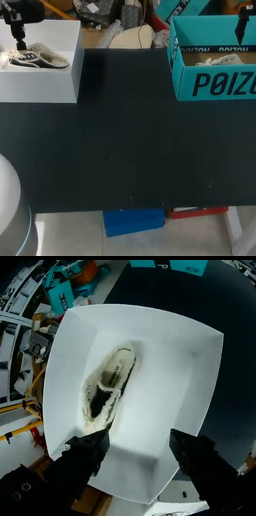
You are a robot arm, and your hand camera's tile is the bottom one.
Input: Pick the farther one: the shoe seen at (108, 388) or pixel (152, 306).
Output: pixel (152, 306)
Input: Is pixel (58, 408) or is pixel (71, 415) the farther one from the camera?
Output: pixel (71, 415)
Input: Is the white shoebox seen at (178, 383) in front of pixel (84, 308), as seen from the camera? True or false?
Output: false
